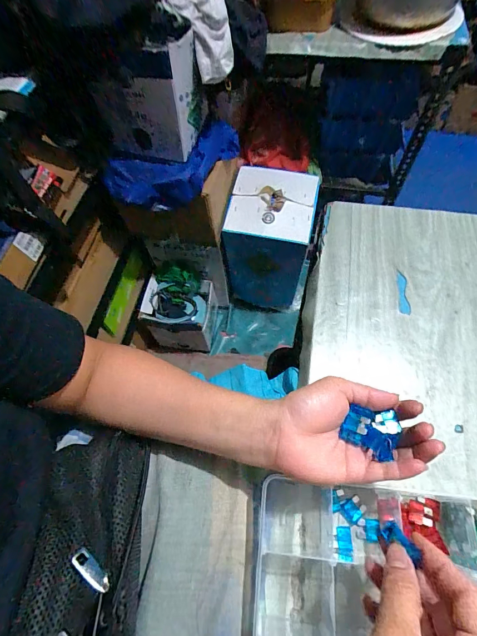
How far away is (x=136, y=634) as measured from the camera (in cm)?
26.4

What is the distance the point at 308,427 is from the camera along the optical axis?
10.43 inches

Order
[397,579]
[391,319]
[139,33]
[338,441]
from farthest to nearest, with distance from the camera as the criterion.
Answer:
[139,33], [391,319], [338,441], [397,579]

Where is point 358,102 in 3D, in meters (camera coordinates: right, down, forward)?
(0.312, -0.560, 0.859)

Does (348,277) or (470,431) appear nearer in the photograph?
(470,431)

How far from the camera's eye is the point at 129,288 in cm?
107.7

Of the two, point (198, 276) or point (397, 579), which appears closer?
point (397, 579)

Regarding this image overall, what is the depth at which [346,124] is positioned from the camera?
0.924 m

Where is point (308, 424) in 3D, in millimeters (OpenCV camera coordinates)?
(56, 85, 265)

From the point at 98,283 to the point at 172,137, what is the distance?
1.506 feet

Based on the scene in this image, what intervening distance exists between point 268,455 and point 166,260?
0.894 metres

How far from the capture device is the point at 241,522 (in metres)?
0.302

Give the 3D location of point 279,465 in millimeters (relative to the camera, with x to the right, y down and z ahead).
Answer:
(33, 118, 265)

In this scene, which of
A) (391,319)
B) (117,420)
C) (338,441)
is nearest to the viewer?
(338,441)

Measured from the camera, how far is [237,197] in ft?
3.159

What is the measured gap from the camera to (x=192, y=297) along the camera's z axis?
1155mm

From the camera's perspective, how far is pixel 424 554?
0.219m

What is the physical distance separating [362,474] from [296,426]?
67mm

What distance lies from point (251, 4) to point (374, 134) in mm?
466

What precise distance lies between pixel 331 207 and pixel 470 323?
0.783 feet

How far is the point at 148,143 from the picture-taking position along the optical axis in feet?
2.425

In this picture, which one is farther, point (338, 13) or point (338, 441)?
point (338, 13)

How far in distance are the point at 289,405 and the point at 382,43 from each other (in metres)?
0.815
